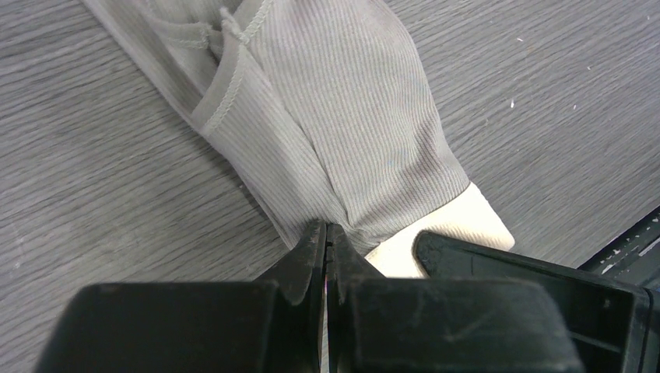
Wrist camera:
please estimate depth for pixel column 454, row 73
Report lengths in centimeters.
16.4 centimeters

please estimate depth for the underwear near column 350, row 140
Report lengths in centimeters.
13.2 centimeters

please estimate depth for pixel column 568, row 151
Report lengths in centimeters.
20.2 centimeters

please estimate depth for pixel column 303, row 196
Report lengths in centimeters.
13.2 centimeters

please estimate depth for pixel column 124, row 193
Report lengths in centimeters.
12.4 centimeters

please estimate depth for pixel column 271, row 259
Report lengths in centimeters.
14.9 centimeters

